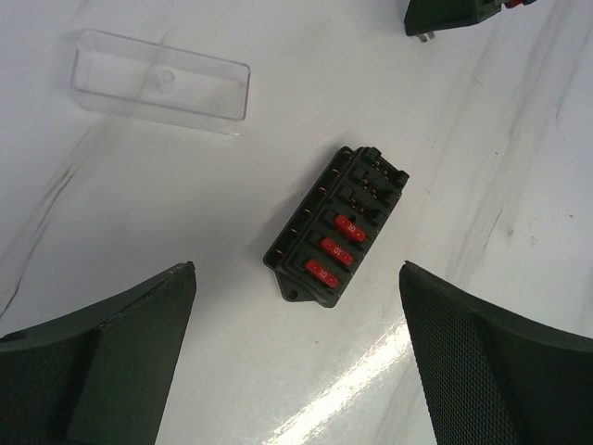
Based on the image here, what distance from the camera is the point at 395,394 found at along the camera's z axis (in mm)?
232

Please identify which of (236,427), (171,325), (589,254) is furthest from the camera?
(589,254)

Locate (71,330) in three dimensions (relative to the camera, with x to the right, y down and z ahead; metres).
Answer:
(-0.047, 0.022, 0.075)

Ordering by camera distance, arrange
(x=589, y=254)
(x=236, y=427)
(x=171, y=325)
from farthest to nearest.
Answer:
(x=589, y=254), (x=236, y=427), (x=171, y=325)

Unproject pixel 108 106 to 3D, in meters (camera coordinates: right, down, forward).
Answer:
(-0.110, -0.069, 0.210)

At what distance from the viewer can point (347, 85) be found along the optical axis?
0.843 feet

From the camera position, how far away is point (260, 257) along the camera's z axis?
222 mm

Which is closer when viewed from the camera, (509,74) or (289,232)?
(289,232)

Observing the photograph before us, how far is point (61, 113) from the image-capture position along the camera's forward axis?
0.669ft

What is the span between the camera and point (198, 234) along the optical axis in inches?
8.45

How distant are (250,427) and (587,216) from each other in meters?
0.312

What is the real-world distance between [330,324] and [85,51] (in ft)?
0.723

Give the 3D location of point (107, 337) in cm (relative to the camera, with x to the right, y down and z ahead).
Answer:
(-4.3, 2.6, 8.1)

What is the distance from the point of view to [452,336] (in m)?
0.098

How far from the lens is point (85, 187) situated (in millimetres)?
202

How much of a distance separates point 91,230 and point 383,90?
0.702 ft

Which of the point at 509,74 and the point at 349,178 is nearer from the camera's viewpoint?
the point at 349,178

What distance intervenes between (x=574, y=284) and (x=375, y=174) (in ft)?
0.661

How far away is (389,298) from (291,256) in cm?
8.2

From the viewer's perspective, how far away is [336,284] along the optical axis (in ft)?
0.642

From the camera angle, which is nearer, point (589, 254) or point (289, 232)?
point (289, 232)

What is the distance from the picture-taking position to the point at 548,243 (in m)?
0.285

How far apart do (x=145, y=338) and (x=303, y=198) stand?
5.92 inches
